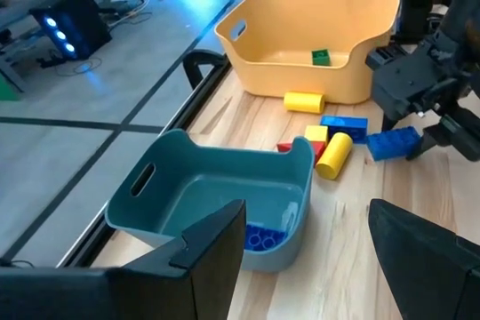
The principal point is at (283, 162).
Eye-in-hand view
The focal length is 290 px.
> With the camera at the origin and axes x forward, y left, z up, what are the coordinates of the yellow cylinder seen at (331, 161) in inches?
(14.4, -2.4, 0.1)
